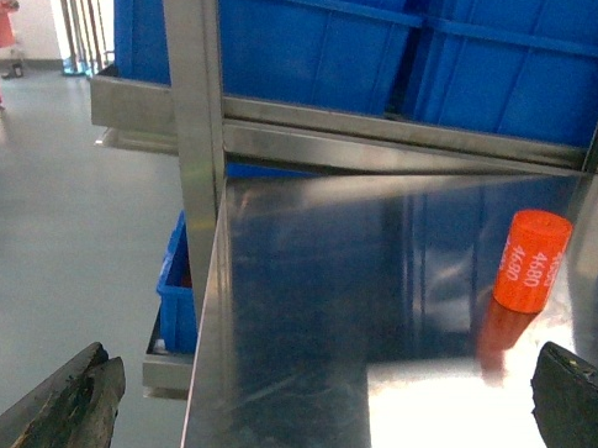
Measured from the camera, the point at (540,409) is 4.0 inches away.
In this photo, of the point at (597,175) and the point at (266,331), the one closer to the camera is the point at (266,331).
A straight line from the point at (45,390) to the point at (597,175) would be 33.5 inches long.
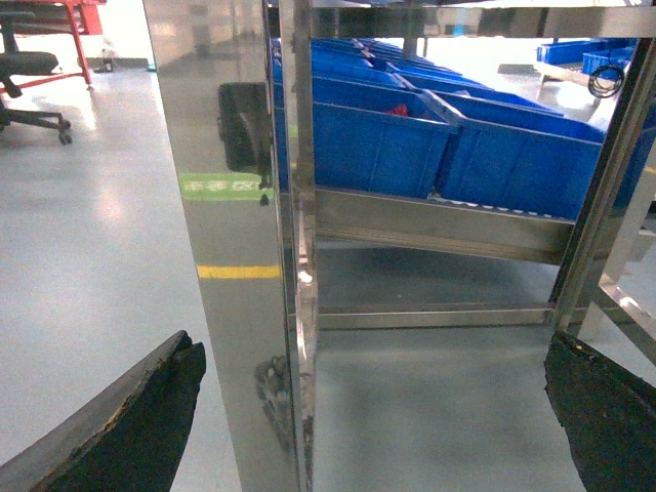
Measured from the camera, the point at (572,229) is 33.7 inches away.
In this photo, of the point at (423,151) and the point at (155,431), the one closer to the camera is the point at (155,431).
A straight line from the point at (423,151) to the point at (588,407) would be 30.6 inches long.
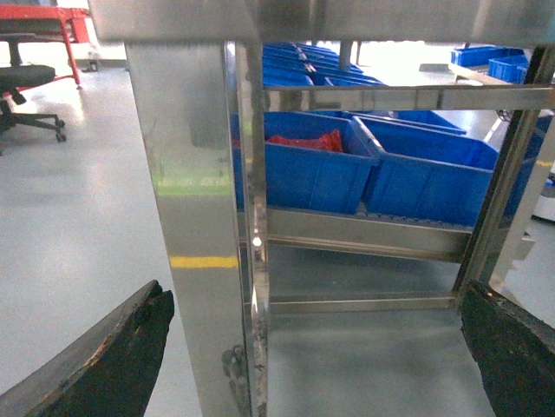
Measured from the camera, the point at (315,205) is 36.0 inches away.
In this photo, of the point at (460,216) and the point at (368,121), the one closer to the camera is the point at (460,216).
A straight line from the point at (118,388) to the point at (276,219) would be 31.5 inches long.
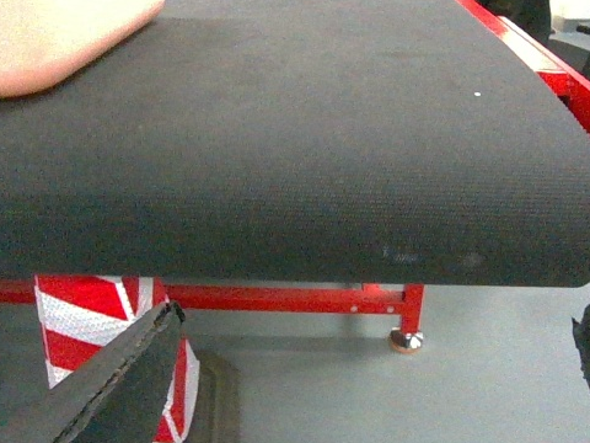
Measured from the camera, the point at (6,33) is 11.6 inches away.
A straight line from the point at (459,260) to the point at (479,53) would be 9.7 inches long.
